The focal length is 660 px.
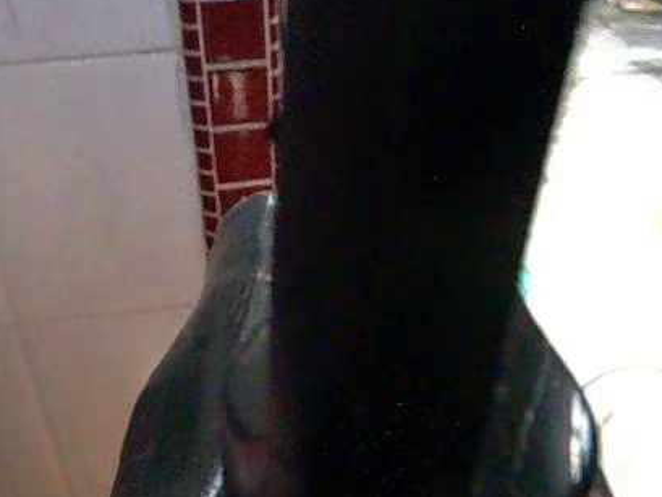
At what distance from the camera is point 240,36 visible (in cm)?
49.4

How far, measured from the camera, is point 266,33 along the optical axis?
0.498 m

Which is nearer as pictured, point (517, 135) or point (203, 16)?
point (517, 135)

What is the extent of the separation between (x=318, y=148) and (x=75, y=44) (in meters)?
0.493

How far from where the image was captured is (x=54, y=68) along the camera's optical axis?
0.487 meters

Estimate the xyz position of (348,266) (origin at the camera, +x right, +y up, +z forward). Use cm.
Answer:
(0.1, -0.1, 5.6)

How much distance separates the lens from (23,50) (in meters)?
0.476

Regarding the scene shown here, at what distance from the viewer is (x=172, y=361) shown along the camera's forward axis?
7.4cm

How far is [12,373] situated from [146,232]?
0.703ft

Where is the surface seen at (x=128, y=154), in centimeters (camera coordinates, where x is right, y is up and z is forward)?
(-16.9, 7.9, 53.7)

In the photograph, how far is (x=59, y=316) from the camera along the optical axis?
613mm

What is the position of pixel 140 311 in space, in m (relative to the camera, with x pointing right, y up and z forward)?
(-0.184, -0.061, 0.625)

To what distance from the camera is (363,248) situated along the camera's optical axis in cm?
5.5

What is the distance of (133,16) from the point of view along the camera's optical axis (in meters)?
0.479

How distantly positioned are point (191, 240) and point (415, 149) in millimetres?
555

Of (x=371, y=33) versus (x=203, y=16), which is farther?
(x=203, y=16)

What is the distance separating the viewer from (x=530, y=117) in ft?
0.171

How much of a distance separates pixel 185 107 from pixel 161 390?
48.3 centimetres

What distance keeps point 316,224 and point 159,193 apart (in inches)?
20.82

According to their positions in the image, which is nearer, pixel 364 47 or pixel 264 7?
pixel 364 47
